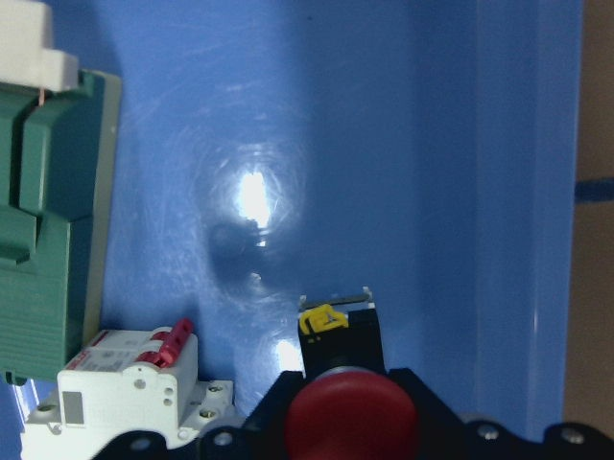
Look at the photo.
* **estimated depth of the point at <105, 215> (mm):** 190
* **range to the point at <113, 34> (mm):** 178
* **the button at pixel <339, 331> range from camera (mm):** 147
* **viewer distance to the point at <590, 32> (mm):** 185
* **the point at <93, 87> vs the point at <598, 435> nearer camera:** point at <598, 435>
